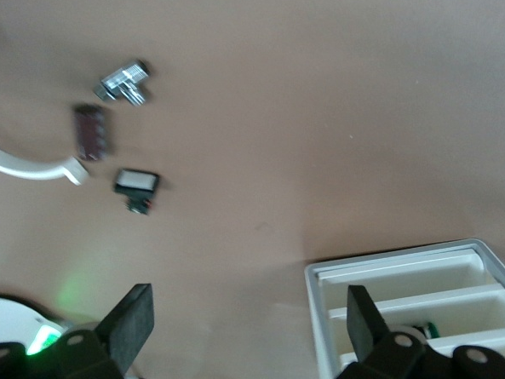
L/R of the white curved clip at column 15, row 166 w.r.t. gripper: left
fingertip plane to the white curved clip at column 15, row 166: 23.8 cm
